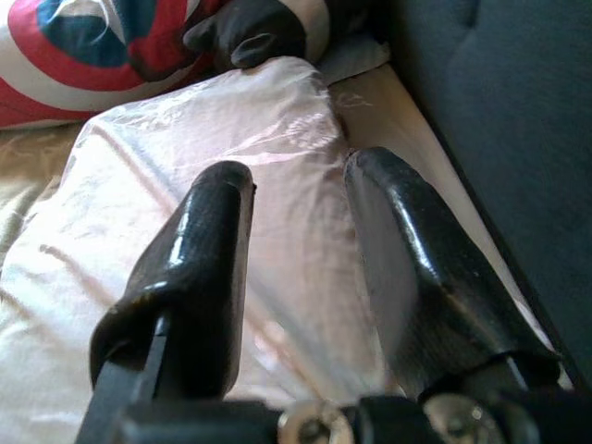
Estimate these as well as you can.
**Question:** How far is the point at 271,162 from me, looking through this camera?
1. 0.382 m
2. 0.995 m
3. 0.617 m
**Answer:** 1

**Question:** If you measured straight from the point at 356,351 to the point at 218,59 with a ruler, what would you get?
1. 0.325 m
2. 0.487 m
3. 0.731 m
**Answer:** 2

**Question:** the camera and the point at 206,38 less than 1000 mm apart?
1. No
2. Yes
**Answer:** 2

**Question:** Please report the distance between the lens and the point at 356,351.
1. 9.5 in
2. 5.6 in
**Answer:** 1

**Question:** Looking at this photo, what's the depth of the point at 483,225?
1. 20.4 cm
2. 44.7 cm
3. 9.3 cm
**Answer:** 2

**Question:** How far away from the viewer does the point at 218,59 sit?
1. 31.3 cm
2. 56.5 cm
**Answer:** 2

